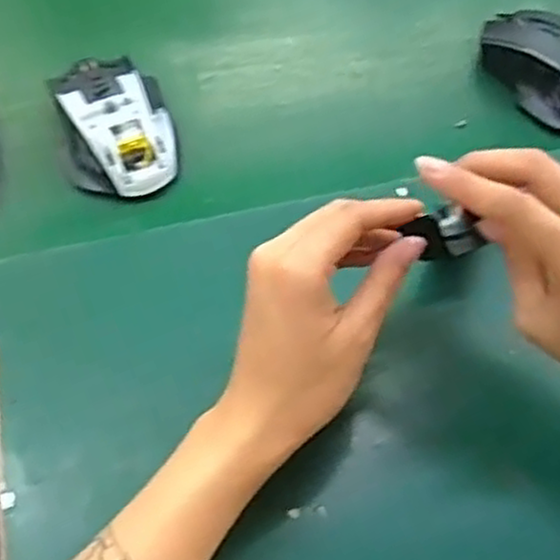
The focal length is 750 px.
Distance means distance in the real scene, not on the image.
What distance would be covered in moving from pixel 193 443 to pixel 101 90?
253mm

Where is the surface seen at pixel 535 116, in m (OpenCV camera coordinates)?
(0.180, -0.114, 0.518)

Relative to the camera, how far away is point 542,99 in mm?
513

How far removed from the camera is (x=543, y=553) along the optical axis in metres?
0.367

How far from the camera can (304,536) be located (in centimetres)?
37.0

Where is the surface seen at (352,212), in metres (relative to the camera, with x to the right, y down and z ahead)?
(0.033, -0.031, 0.336)

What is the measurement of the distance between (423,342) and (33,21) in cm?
56.8

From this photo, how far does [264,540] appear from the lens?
369 mm

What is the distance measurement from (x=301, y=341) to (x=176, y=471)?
0.260ft

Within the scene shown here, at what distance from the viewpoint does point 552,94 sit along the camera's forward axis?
507 mm

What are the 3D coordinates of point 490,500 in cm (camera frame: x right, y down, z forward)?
(10.8, 11.2, 38.2)

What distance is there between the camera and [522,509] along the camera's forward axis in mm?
380

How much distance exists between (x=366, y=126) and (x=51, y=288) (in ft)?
0.767

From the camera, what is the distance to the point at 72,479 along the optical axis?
1.268 ft

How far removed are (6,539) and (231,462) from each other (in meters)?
0.125

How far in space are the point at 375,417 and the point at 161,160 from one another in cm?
20.9

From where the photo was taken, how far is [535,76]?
20.05 inches

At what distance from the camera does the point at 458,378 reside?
1.362 ft
